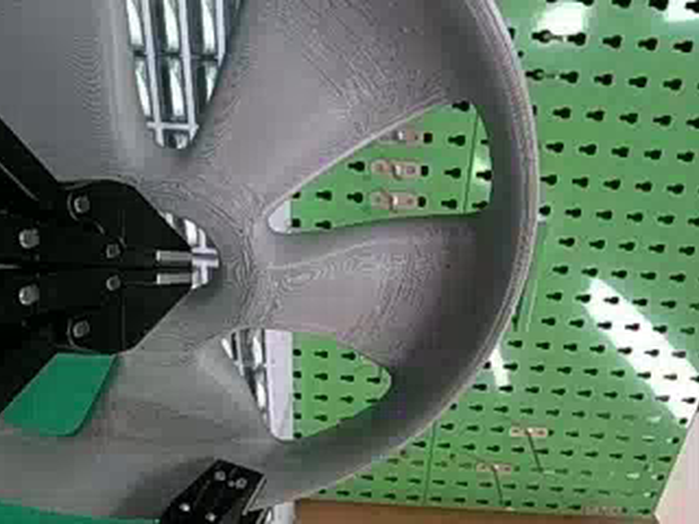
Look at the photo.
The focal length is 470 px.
Q1. Tell me whether the wheel at pixel [354, 274] is closer to the camera than pixel [649, 121]. (Y/N)
A1. Y

Q2. Guess how far pixel [614, 372] is from the lens. Reply in plain English.
A2. Pixel [614, 372] sits about 0.834 metres away.

Q3. Would you say pixel [119, 153] is behind pixel [584, 125], depth-wise, from the camera's view? (Y/N)
A3. N

Q4. distance camera pixel [62, 60]
Reply in plain English.
A4. Maybe 0.151 metres.

Q5. Tell me the distance between the wheel at pixel [354, 274] and pixel [649, 236]. Reply in plain English.
A5. They're about 0.712 metres apart.

